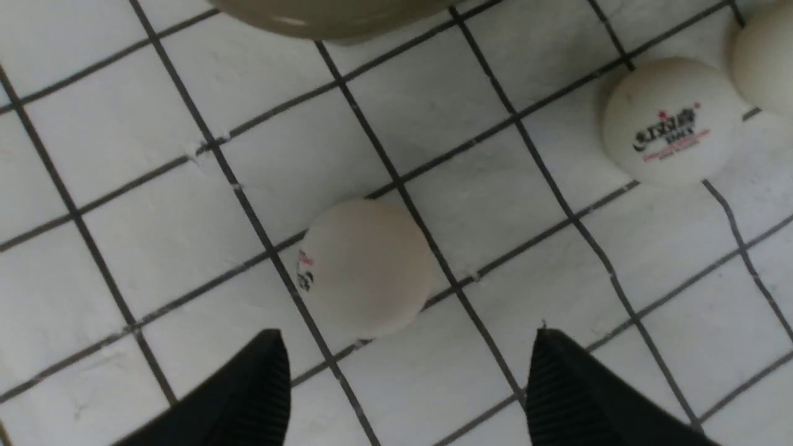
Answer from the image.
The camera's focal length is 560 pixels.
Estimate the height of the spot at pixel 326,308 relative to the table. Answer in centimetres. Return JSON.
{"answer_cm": 2.6}

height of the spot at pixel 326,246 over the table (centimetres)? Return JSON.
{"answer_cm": 3.0}

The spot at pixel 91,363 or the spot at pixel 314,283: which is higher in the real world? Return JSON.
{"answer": "spot at pixel 314,283"}

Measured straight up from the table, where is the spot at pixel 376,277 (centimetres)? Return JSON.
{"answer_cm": 3.2}

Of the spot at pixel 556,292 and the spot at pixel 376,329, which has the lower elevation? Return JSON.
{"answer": "spot at pixel 556,292"}

